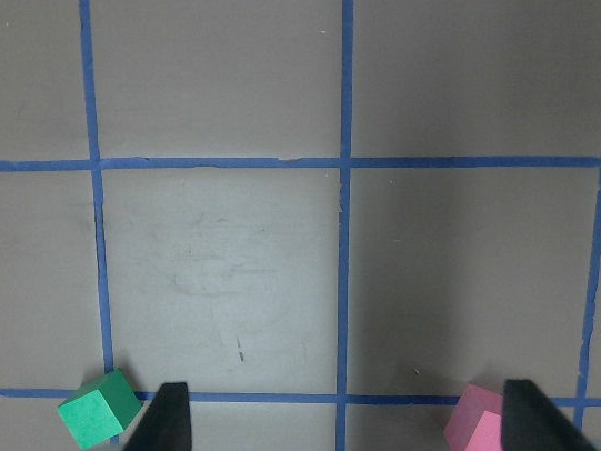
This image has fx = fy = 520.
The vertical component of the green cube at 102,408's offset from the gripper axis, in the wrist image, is 0.164 meters down.
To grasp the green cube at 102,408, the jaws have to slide left.
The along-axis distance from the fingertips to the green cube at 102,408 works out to 0.303 meters.
